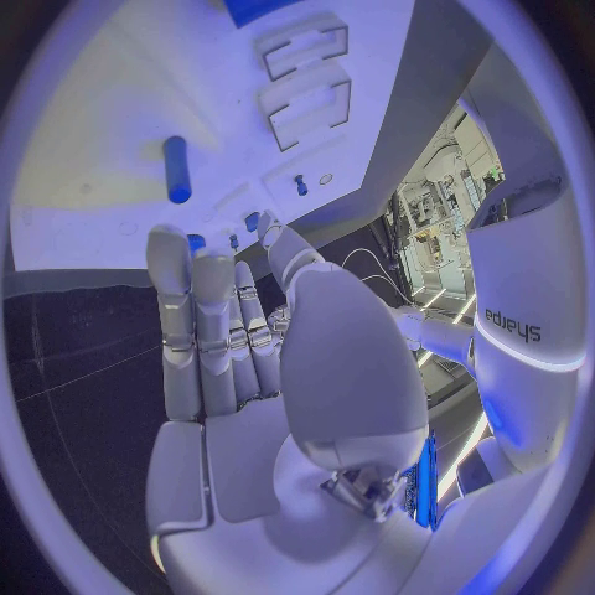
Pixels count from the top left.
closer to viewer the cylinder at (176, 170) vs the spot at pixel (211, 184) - the cylinder at (176, 170)
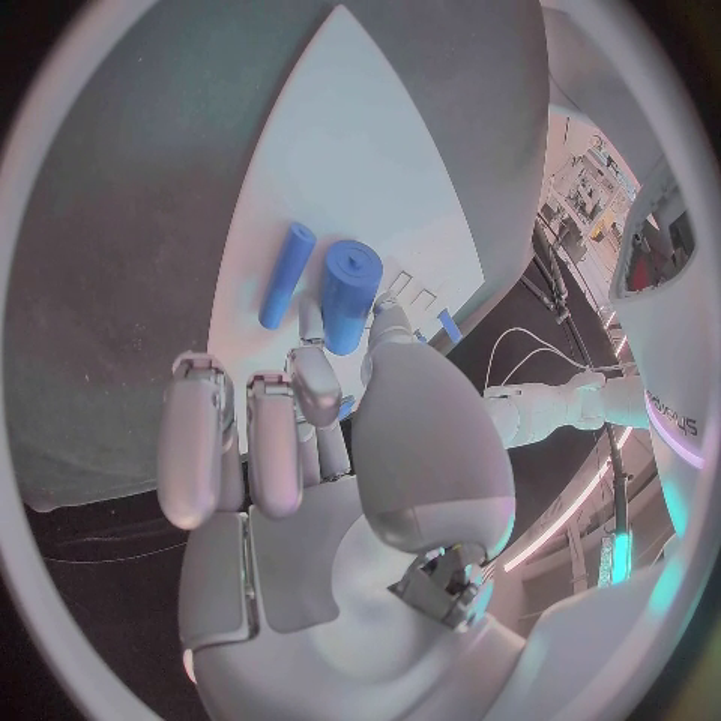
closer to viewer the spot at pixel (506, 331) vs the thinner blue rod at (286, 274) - the thinner blue rod at (286, 274)
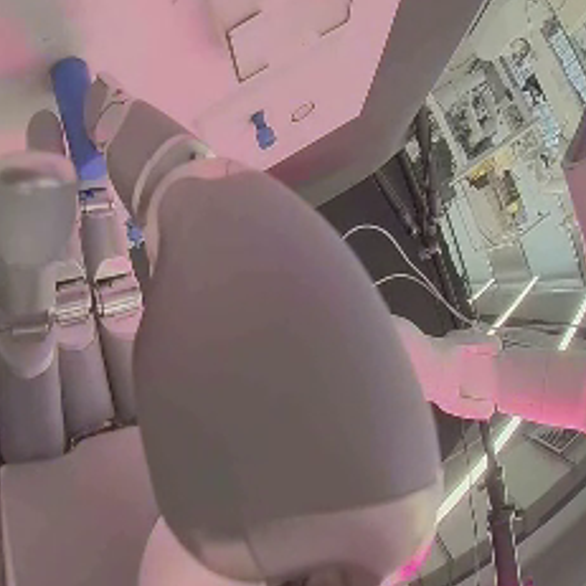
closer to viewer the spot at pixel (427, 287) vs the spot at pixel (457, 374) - the spot at pixel (457, 374)
